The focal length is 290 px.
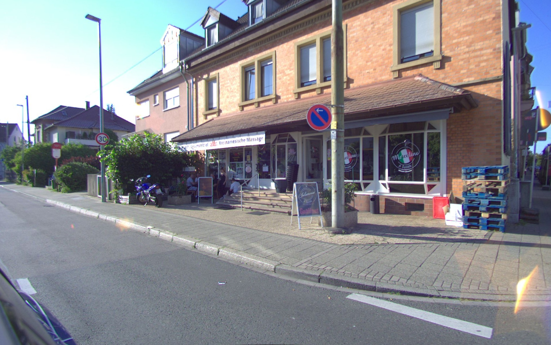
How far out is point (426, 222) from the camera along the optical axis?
7.57m

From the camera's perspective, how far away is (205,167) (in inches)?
619

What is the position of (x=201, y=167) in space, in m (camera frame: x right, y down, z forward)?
(-3.99, -0.23, 16.42)

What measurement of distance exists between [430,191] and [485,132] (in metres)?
2.05

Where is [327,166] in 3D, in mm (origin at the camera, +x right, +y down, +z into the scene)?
(2122, -188, 10891)

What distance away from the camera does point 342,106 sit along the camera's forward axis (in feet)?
21.4

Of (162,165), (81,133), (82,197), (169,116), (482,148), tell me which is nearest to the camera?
(482,148)

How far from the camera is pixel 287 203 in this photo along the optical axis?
999 centimetres

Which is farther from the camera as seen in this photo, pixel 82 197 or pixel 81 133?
pixel 81 133

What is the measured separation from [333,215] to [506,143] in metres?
4.90

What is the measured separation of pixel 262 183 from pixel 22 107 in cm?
3414

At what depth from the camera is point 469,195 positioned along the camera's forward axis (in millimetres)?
6847

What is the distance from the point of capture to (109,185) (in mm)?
14490

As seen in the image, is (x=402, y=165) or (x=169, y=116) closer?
(x=402, y=165)

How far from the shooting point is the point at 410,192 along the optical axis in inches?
349

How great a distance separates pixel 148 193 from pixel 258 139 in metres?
5.05

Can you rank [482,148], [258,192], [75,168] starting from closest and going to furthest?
1. [482,148]
2. [258,192]
3. [75,168]

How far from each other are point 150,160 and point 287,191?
782cm

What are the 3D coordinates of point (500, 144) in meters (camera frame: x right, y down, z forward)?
(5.94, -0.68, 7.43)

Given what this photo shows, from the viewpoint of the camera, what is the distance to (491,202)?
660cm

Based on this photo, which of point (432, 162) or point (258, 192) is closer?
point (432, 162)

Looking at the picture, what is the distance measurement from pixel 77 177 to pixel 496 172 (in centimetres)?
2364

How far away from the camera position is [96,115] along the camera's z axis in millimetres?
43959
